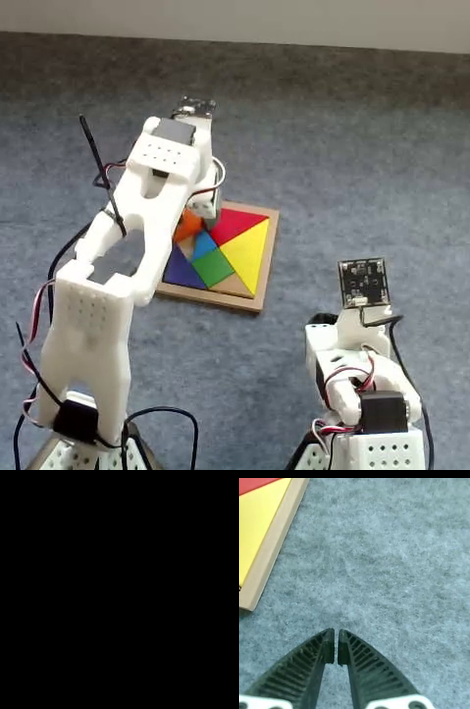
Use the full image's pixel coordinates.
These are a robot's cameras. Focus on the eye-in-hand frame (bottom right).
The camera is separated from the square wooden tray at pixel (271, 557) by 15 centimetres.
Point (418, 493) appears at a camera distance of 17 centimetres.
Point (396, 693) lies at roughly 8 centimetres from the camera.
